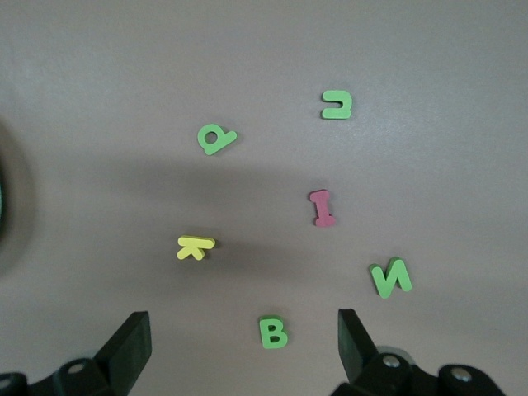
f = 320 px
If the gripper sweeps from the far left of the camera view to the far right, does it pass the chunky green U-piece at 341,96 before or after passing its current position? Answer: After.
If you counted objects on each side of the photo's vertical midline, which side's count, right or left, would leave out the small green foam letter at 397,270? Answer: Left.
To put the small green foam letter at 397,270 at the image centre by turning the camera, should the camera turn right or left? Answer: Right.
